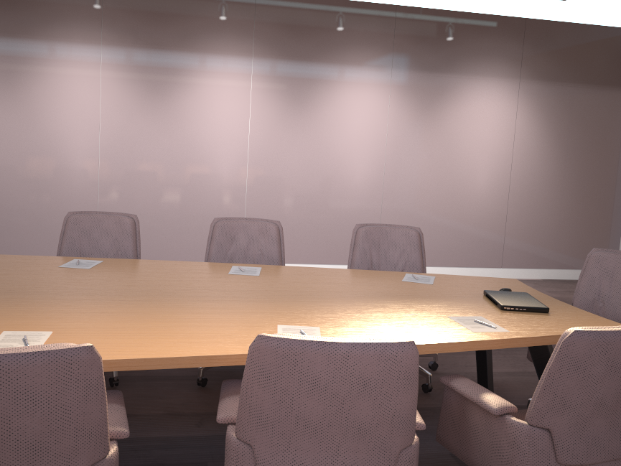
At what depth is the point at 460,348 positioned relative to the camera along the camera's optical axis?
251cm

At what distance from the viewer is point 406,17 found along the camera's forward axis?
276 inches

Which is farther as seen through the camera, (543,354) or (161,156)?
(161,156)

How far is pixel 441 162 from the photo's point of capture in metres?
7.35

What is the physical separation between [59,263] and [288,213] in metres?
3.79

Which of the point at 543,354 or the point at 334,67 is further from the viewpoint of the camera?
the point at 334,67

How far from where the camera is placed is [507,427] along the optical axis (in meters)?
2.20

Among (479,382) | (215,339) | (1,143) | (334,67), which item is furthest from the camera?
(334,67)

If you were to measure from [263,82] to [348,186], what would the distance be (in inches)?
58.1

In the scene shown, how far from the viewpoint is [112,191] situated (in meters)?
6.63

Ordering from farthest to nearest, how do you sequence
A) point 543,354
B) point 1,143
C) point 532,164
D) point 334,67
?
point 532,164
point 334,67
point 1,143
point 543,354

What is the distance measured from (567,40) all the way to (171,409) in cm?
633

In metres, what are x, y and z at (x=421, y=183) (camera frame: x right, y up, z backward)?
(1.28, 0.57, -7.34)

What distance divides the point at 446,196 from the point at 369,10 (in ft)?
7.45

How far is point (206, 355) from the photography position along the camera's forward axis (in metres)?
2.15

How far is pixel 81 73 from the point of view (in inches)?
251

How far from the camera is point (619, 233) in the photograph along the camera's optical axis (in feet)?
26.2

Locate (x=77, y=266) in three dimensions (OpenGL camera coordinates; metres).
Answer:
(-1.26, -0.18, -3.41)

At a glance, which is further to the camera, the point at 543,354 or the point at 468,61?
the point at 468,61

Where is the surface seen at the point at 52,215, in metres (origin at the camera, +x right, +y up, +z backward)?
(-2.69, 0.18, -6.54)

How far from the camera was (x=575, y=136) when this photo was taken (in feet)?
25.1

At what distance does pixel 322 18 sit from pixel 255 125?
1.36 metres

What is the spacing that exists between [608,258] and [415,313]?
1.60 metres
